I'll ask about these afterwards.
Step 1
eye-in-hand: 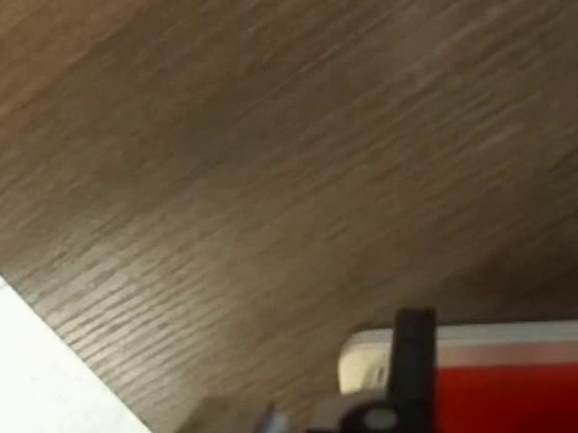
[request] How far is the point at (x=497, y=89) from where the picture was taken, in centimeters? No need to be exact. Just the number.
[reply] 20
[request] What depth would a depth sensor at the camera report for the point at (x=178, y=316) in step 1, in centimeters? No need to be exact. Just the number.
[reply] 25
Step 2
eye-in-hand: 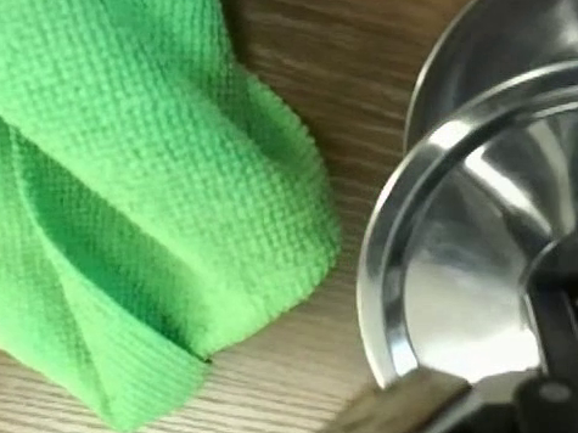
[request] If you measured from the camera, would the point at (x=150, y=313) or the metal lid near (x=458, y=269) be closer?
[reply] metal lid near (x=458, y=269)
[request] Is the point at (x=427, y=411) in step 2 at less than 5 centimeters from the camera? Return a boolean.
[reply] false
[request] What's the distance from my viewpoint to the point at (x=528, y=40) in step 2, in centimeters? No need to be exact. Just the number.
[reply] 20
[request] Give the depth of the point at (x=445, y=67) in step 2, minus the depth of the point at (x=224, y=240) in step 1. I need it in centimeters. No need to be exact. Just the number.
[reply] -3
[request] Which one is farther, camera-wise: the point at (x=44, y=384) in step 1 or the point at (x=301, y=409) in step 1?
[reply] point at (x=44, y=384) in step 1
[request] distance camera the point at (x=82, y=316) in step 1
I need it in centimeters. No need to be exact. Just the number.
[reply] 25
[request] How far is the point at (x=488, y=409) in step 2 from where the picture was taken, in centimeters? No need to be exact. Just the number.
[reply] 13
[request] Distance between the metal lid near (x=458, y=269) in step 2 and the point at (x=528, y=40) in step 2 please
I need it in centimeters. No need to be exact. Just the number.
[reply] 6
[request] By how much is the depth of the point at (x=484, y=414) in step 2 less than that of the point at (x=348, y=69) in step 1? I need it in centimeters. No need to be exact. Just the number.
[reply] 8
